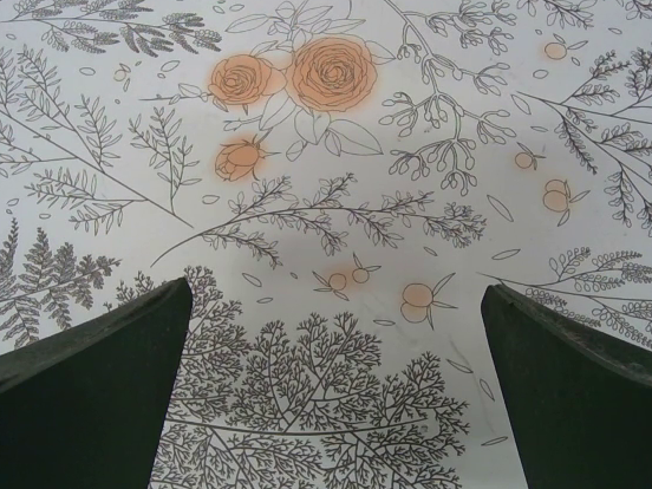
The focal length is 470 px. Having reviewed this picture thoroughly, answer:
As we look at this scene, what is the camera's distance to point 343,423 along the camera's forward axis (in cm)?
16.4

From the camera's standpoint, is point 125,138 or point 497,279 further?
point 125,138

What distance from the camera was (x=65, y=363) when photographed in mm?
85

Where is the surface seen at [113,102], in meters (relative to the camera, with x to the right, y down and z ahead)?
(-0.096, -0.064, 0.211)

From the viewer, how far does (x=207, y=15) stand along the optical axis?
0.219 meters

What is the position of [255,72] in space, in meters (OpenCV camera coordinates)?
(-0.031, -0.077, 0.207)

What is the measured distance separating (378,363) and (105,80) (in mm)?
175

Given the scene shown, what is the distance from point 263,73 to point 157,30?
2.34 inches

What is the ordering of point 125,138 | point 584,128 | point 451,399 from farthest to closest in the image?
point 125,138 > point 584,128 > point 451,399

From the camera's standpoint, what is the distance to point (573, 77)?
0.626ft

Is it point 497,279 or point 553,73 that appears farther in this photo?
point 553,73

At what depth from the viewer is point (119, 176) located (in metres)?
0.200

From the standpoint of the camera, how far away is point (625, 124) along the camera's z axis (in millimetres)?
183

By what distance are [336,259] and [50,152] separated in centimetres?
13.6

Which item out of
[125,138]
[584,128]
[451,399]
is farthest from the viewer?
[125,138]

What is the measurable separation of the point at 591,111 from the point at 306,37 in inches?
5.00

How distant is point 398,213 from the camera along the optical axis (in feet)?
0.599

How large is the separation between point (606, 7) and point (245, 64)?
163mm

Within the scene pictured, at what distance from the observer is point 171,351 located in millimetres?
136

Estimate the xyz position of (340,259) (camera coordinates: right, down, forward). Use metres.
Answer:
(0.006, 0.006, 0.180)

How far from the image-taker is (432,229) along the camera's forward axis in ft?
0.588

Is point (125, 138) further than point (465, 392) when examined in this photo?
Yes

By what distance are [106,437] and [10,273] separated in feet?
0.419
